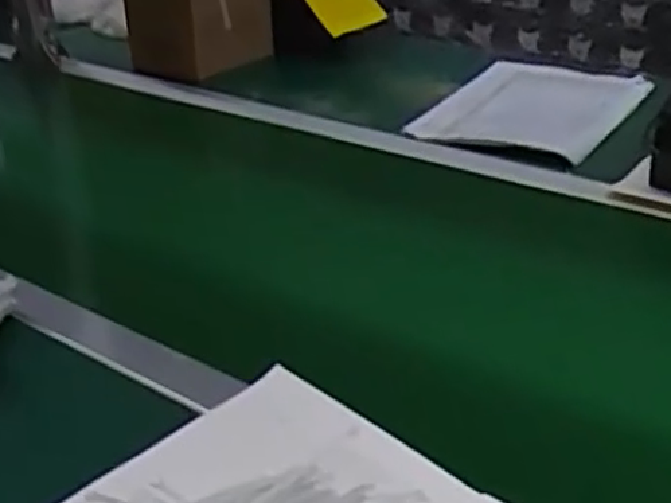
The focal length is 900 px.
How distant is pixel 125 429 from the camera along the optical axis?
59.8cm

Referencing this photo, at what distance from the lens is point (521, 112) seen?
1.049m

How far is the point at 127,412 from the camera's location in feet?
1.992

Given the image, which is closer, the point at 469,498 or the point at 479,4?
the point at 469,498

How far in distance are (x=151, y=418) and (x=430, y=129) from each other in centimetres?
52.4

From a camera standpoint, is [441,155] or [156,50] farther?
[156,50]

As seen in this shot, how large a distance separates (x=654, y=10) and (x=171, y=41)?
4.758 feet

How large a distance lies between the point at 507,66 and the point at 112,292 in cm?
58.4

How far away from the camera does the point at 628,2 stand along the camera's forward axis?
7.075 feet

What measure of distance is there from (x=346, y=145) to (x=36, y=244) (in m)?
0.344

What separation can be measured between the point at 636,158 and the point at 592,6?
1.376m

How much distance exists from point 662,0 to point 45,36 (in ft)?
5.006

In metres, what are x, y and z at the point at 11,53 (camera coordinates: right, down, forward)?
(-0.475, -0.291, 1.303)

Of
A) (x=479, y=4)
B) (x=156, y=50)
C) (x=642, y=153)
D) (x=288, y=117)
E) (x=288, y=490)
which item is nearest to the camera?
(x=288, y=490)

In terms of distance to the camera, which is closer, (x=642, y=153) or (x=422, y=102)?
(x=642, y=153)

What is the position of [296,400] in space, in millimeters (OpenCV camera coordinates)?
(-25, 96, 580)

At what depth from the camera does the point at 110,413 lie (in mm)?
609

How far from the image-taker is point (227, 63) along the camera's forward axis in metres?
1.171

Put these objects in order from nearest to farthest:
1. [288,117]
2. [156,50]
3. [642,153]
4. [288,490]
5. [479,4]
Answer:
[288,490] → [642,153] → [288,117] → [156,50] → [479,4]

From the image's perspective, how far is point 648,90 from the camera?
3.587 ft

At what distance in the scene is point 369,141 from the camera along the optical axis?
0.966 meters

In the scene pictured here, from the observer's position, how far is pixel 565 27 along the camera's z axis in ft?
7.319

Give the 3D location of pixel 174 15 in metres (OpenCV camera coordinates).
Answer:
(-0.200, -0.293, 1.110)
